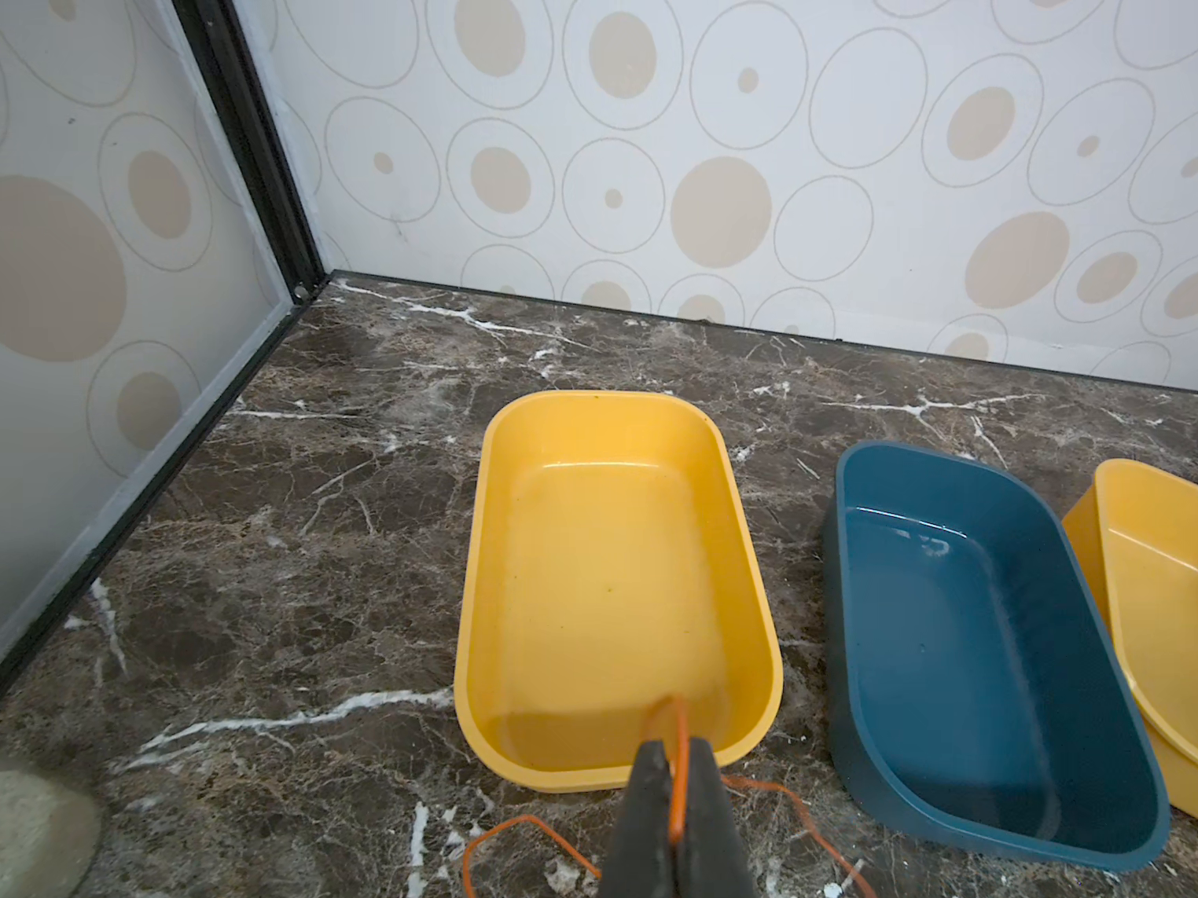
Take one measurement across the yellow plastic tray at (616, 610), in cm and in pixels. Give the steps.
Physical size ≈ 24.4 cm
Edge pixels: (618, 392), (618, 786)
Size in the image = 786 - 392 = 394 px
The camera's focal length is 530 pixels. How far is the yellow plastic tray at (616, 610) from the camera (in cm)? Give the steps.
Distance from the camera = focal length · physical size / size in the image = 530 · 24.4 / 394 = 32.8 cm
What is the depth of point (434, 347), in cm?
49.4
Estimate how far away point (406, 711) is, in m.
0.295
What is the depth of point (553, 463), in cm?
41.1
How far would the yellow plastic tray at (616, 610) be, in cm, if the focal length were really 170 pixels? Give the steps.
Distance from the camera = focal length · physical size / size in the image = 170 · 24.4 / 394 = 10.5 cm
